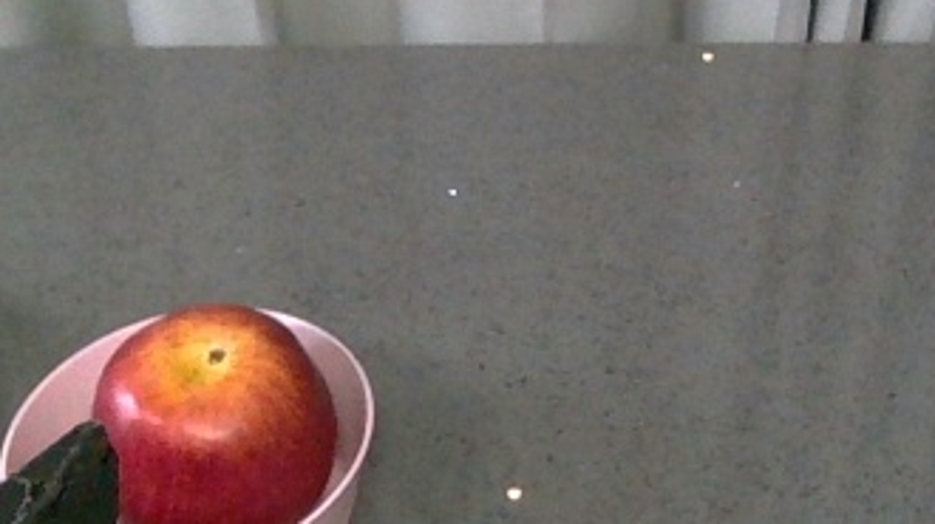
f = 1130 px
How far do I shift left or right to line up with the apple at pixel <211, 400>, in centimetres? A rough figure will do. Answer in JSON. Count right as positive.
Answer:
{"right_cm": -9}
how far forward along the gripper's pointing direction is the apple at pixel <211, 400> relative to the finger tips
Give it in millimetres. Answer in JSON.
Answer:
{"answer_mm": 188}
